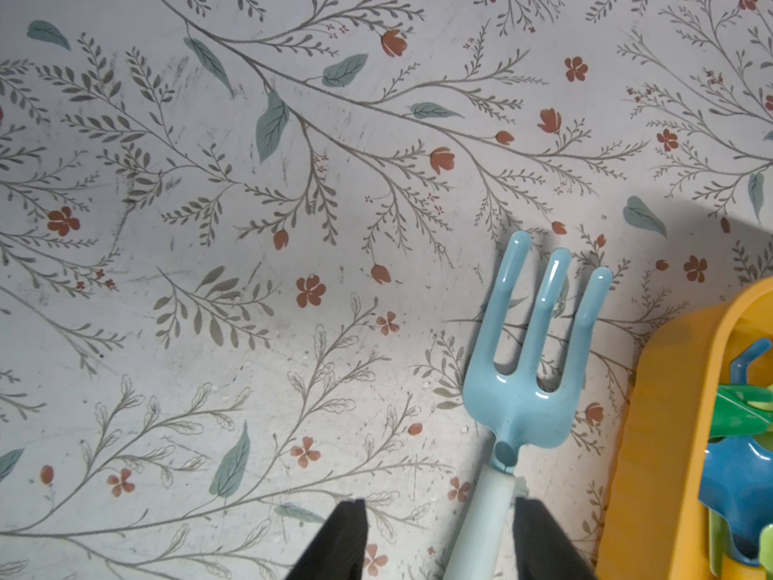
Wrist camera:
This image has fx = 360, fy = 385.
Q1. If the hand keeps moving straight where it points, how far until the fingertips are level with the pale blue hand rake located at 529,414? Give it in centimetres. Tell me briefly.
A1. 8.7 cm in the pointing direction.

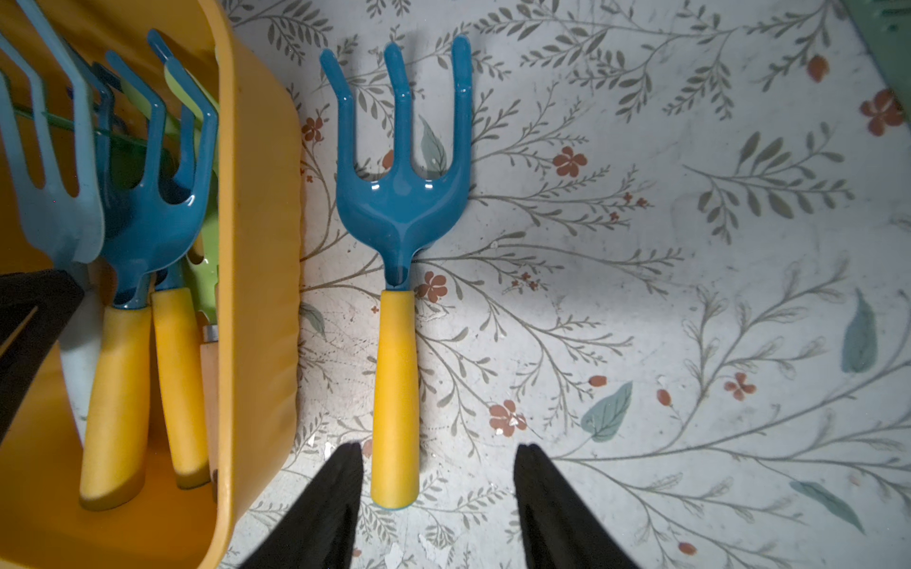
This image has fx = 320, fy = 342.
Q2. If the hand keeps moving straight where it points, how far until the fingertips are level with the yellow handle located at 396,406? Give it in centimetres. Tell me briefly.
A2. 5.6 cm in the pointing direction.

